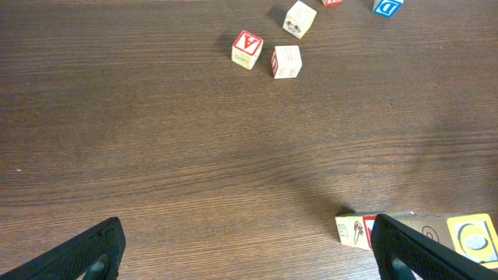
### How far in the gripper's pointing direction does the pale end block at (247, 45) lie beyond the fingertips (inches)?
The approach depth from the fingertips to the pale end block at (247, 45) is about 10.4 inches.

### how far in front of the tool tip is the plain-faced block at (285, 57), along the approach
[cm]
To be level with the plain-faced block at (285, 57), the gripper must still advance 25.8 centimetres.

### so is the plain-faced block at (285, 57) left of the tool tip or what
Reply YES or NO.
NO.

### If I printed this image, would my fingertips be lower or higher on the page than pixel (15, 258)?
The fingertips are higher in the image.

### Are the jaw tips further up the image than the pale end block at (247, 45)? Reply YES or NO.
NO.

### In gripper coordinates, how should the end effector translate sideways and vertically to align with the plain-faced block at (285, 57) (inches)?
In the gripper frame, pointing the fingers straight at the plain-faced block at (285, 57) calls for a shift of 1.8 inches right and 1.1 inches up.

